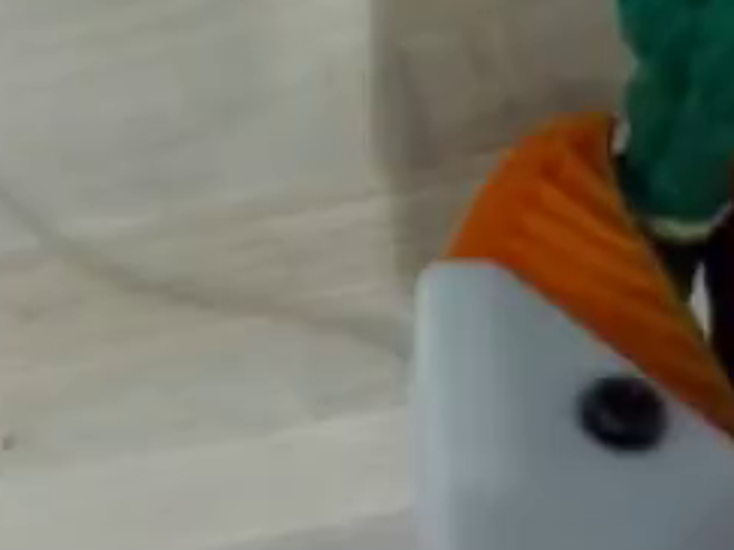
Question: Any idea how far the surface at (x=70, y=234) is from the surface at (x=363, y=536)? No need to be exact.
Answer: 16 centimetres

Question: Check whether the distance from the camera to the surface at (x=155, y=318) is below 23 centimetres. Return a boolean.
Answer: False

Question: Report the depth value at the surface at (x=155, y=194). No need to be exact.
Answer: 40 centimetres

